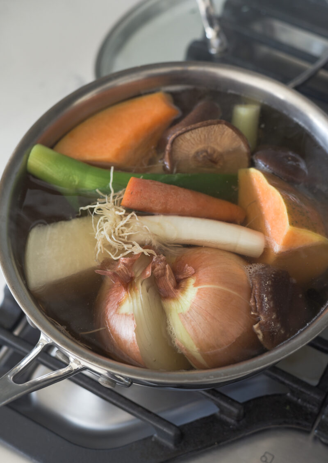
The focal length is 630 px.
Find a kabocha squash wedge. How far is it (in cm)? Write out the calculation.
Pixel: (121, 132)
Endpoints: (62, 153), (178, 110)
Apparent span = √((178 - 62)² + (153 - 110)²) = 124 px
Actual span ≈ 9.4 cm
Depth = focal length × actual span / apparent span = 630 × 9.4 / 124 = 47.8 cm
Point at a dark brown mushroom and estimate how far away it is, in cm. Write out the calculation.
Pixel: (207, 149)
Endpoints: (165, 152), (249, 146)
Apparent span = √((249 - 165)² + (152 - 146)²) = 84 px
Actual span ≈ 6.0 cm
Depth = focal length × actual span / apparent span = 630 × 6.0 / 84 = 45.0 cm
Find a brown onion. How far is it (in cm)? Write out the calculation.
Pixel: (135, 316)
Endpoints: (114, 260), (155, 369)
Apparent span = √((155 - 114)² + (369 - 260)²) = 116 px
Actual span ≈ 7.2 cm
Depth = focal length × actual span / apparent span = 630 × 7.2 / 116 = 39.1 cm
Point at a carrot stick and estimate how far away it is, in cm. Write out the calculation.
Pixel: (177, 202)
Endpoints: (125, 191), (245, 214)
Apparent span = √((245 - 125)² + (214 - 191)²) = 122 px
Actual span ≈ 8.5 cm
Depth = focal length × actual span / apparent span = 630 × 8.5 / 122 = 43.9 cm
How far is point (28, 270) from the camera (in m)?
0.414
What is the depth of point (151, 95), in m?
0.490
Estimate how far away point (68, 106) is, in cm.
46.9
